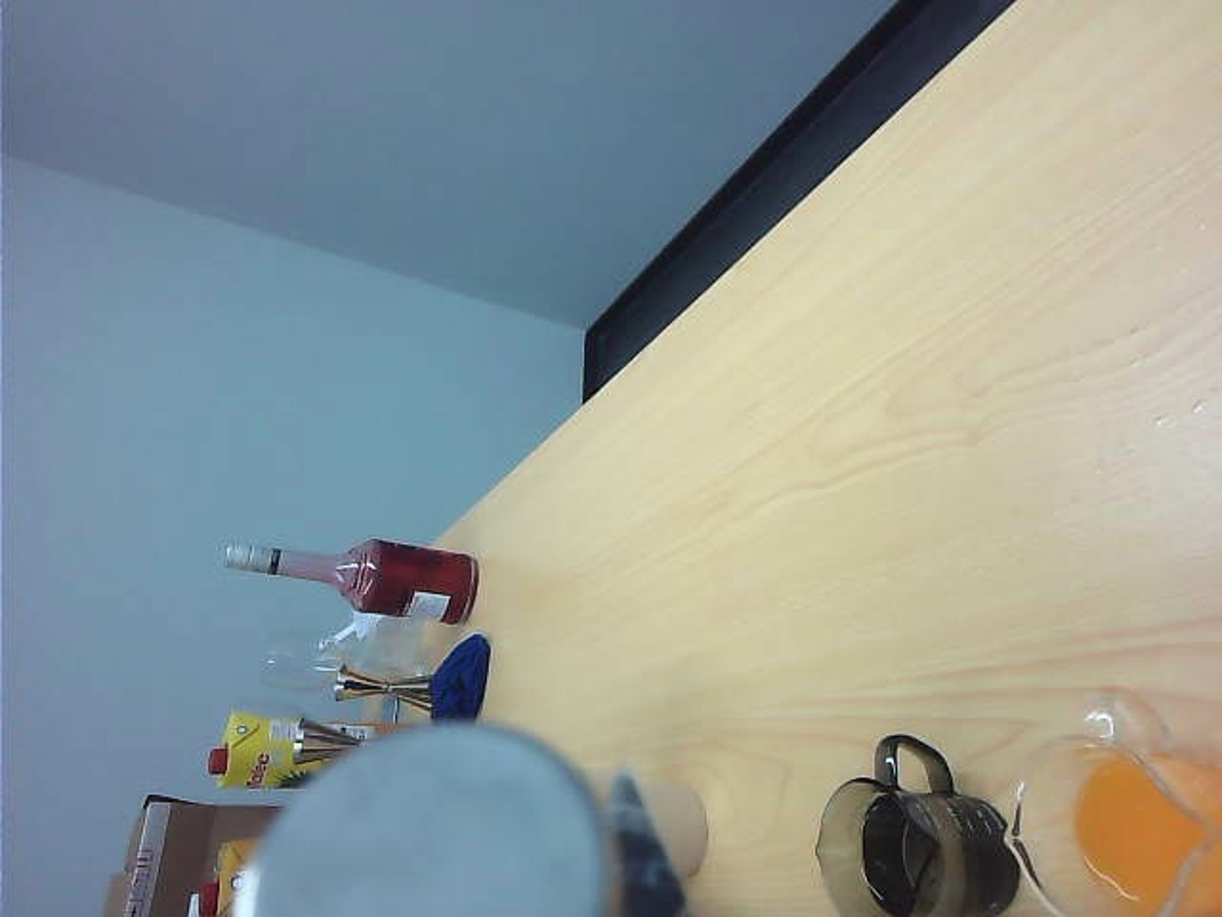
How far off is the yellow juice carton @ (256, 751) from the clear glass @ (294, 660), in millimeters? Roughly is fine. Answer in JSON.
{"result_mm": 133}
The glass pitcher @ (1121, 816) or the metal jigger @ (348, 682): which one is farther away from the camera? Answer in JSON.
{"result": "metal jigger"}
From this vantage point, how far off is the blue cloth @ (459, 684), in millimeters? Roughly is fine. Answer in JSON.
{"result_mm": 949}
